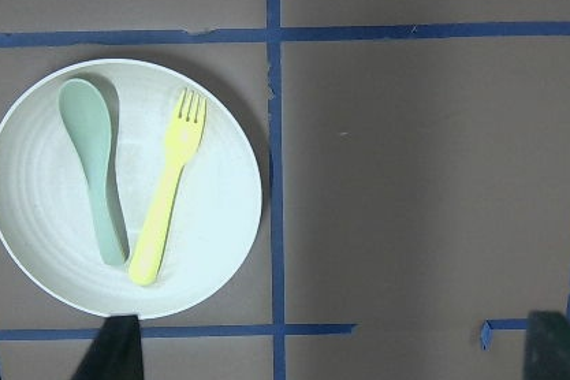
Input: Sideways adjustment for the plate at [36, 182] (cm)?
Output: 21 centimeters to the left
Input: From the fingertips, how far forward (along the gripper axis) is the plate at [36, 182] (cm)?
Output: Approx. 32 centimeters
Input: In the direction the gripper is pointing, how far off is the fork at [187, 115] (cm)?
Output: Approx. 31 centimeters
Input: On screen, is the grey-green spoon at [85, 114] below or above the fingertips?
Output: Above
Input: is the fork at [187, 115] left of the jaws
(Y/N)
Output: Y
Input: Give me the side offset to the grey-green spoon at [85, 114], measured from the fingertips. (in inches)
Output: 6 inches to the left
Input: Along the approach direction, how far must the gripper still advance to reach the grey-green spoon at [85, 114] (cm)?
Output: Approx. 31 centimeters
